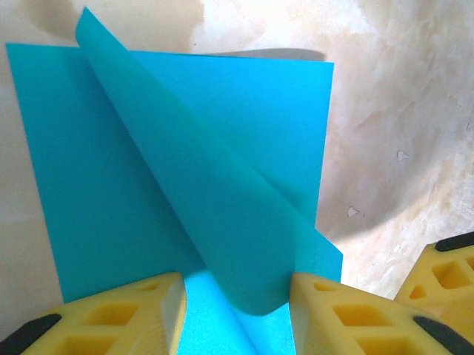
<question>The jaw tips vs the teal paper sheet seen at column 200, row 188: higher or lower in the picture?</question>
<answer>lower</answer>
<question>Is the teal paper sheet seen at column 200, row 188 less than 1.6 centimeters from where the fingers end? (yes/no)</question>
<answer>no</answer>
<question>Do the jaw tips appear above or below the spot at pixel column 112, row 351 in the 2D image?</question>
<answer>above</answer>
